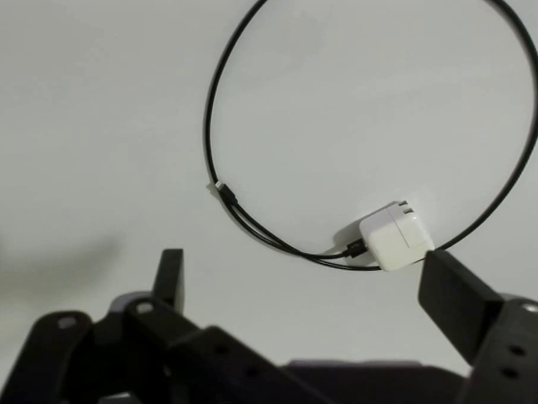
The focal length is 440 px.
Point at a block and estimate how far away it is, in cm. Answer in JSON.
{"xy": [395, 237], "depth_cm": 35.5}
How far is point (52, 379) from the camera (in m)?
0.09
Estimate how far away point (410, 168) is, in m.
0.36
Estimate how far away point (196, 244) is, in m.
0.41
